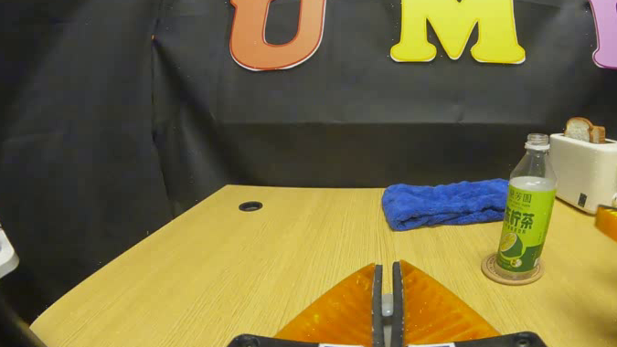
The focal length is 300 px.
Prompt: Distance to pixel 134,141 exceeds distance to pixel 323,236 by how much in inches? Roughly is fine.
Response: Depth difference is 10 in.

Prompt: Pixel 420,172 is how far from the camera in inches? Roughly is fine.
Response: It's 25 in away.

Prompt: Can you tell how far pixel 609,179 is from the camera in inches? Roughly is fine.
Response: 12 in from the camera.

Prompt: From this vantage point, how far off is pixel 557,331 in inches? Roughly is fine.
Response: 6 in.

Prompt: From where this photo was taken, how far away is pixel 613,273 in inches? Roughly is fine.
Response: Estimated at 8 in.

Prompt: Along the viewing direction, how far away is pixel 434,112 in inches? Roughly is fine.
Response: It's roughly 23 in from the lens.

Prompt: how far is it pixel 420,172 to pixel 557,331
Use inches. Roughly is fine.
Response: Roughly 20 in.

